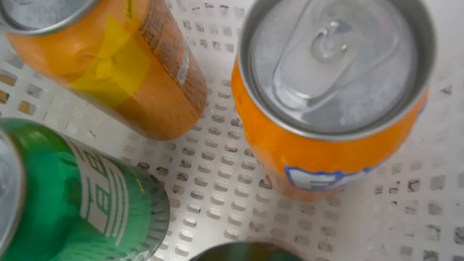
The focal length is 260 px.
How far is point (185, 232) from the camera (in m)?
0.184
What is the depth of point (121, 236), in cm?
11.9
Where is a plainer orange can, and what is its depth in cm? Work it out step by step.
Location: (338, 44)
Edges: (236, 61), (426, 101)
Apparent span = sqrt((426 - 236)**2 + (101 - 61)**2) = 194 px
Actual span ~ 5.1 cm
Depth = focal length * actual span / apparent span = 260 * 5.1 / 194 = 6.8 cm
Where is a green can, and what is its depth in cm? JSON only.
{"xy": [10, 215], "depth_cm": 7.4}
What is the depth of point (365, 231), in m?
0.170
